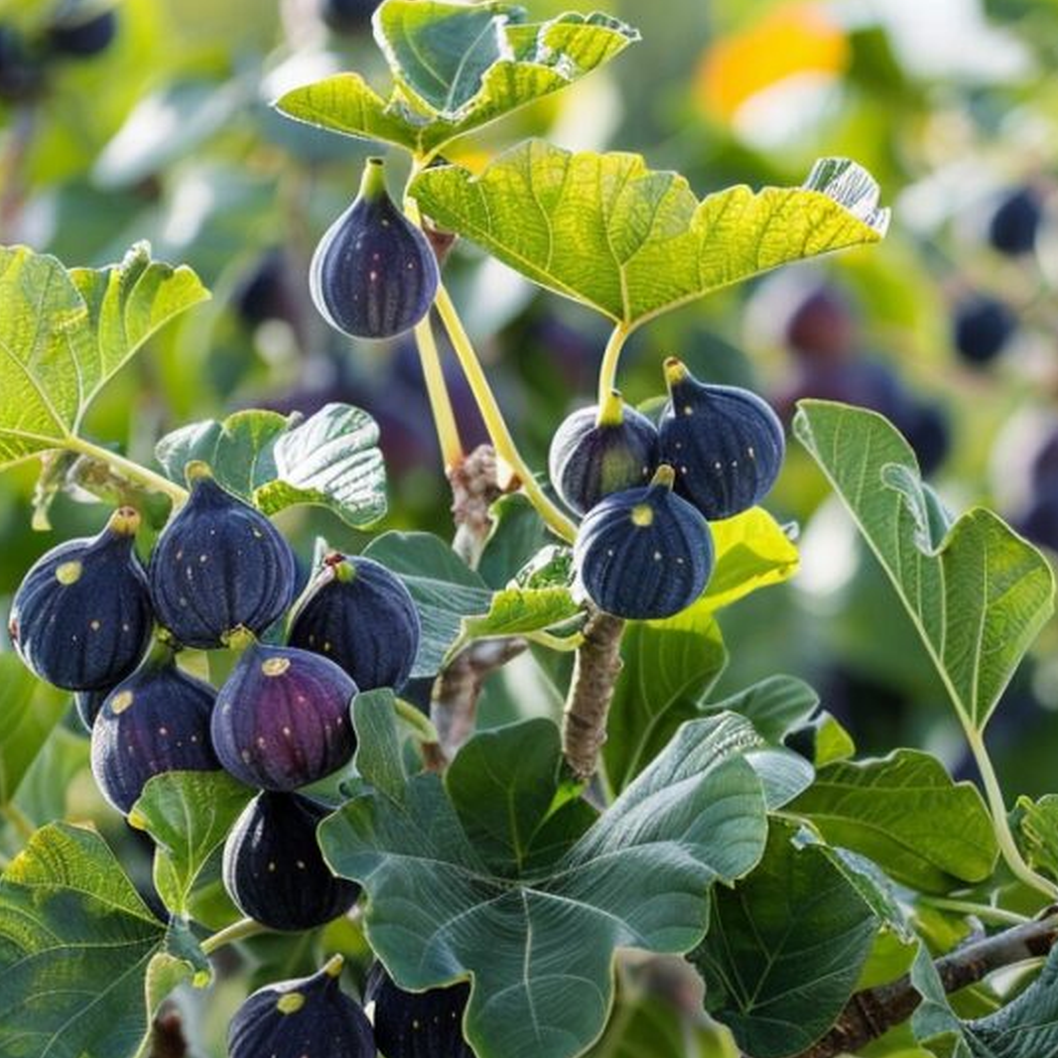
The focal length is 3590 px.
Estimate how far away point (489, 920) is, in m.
0.953
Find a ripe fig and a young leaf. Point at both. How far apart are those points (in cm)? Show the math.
Ripe fig: pixel (84, 608), depth ≈ 96.5 cm
Young leaf: pixel (642, 223), depth ≈ 96.5 cm
Difference in the image plane ≈ 18.2 cm
Depth difference = 96.5 - 96.5 = 0.0 cm
Distance = √(difference in the image plane² + depth difference²) = √(18.2² + 0.0²) = 18.2 cm
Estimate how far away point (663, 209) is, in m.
0.961
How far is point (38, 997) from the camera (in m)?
0.962
